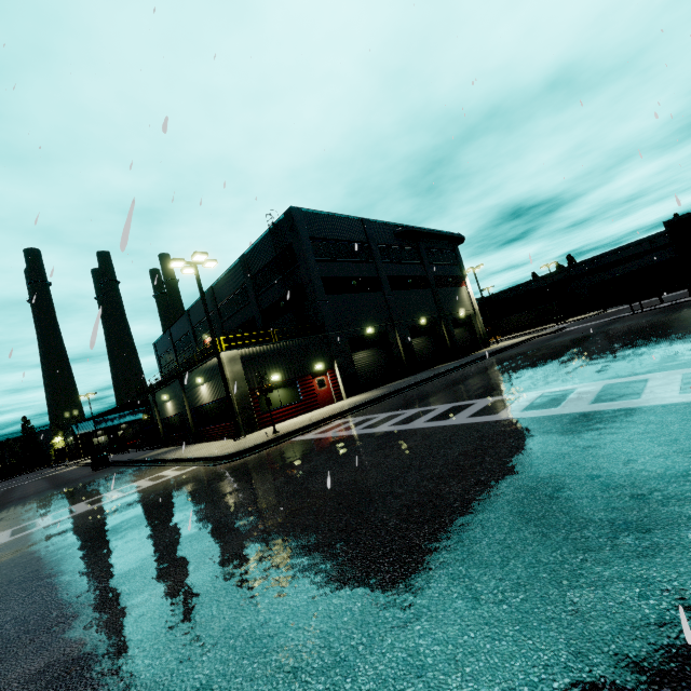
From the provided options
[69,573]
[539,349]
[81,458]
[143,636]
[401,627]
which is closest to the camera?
[401,627]

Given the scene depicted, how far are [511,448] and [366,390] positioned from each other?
2128cm

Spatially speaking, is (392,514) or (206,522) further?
(206,522)

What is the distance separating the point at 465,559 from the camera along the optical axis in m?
3.27

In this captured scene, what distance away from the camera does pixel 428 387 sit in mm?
19594

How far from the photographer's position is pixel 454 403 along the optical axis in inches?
469

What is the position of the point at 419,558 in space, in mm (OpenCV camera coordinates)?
(750, 2163, 3504)

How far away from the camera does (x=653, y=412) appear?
221 inches

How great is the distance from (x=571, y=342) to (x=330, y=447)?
17990 mm

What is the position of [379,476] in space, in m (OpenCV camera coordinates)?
(0.63, 2.44, 6.43)

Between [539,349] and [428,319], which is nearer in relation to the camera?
[539,349]

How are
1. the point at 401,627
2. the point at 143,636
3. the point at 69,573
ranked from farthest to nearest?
the point at 69,573 > the point at 143,636 > the point at 401,627

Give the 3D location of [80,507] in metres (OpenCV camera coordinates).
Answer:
(-9.78, 6.00, 12.75)

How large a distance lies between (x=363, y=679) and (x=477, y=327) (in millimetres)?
42423

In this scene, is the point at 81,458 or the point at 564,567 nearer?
the point at 564,567

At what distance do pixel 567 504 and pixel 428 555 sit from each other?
5.27ft

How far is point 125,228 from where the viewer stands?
134 cm

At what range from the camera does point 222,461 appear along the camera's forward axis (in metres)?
13.5

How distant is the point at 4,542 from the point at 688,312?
103 feet

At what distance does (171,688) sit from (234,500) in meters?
5.11

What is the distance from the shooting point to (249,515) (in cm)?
636

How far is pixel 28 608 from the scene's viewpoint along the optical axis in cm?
509

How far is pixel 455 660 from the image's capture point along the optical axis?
2271 millimetres
